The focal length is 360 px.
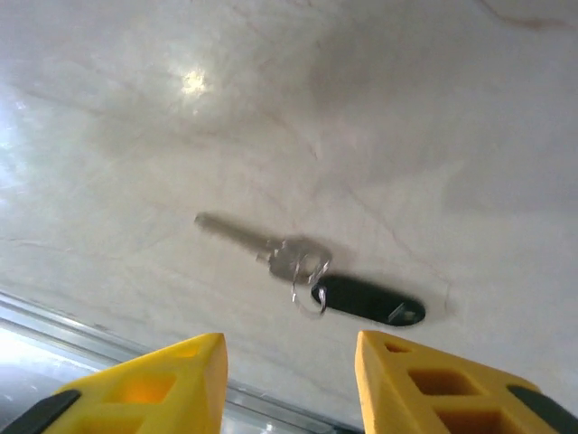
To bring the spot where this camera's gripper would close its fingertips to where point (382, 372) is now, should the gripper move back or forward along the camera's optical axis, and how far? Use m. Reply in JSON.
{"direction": "back", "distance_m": 0.024}

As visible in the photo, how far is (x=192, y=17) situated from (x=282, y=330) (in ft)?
0.473

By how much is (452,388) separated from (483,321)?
89 millimetres

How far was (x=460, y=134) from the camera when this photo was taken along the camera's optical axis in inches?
3.59

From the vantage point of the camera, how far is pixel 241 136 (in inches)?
4.08

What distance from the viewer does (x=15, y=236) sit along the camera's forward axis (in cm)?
16.4

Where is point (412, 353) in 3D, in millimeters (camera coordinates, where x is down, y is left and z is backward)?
(29, -27, -75)

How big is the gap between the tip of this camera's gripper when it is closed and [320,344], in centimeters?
9.7

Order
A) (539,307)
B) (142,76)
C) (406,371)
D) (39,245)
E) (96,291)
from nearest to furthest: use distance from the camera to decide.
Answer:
(406,371) → (142,76) → (539,307) → (39,245) → (96,291)

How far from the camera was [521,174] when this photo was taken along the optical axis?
0.315ft

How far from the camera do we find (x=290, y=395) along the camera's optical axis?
24.2cm

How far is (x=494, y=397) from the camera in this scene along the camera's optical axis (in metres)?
0.060

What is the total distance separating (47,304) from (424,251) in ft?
0.701

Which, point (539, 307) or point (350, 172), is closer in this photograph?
point (350, 172)

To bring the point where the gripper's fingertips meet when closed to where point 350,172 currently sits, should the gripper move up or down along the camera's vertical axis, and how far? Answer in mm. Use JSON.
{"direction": "up", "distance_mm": 49}

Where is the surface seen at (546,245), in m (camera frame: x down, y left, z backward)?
(0.009, -0.083, -0.111)

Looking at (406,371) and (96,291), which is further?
(96,291)

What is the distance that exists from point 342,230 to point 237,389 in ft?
0.603

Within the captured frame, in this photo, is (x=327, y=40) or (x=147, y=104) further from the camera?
(x=147, y=104)

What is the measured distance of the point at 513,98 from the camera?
83 millimetres

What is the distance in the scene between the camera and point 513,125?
87mm

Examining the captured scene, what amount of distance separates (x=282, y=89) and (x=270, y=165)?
0.025 m

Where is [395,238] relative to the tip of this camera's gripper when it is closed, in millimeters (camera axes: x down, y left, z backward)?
(-28, -36, -28)

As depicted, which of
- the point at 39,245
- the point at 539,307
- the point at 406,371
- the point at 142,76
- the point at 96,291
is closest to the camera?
the point at 406,371

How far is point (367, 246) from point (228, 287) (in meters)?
0.069

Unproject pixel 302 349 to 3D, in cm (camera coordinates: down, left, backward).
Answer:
(7.1, -1.0, -19.1)

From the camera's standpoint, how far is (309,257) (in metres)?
0.136
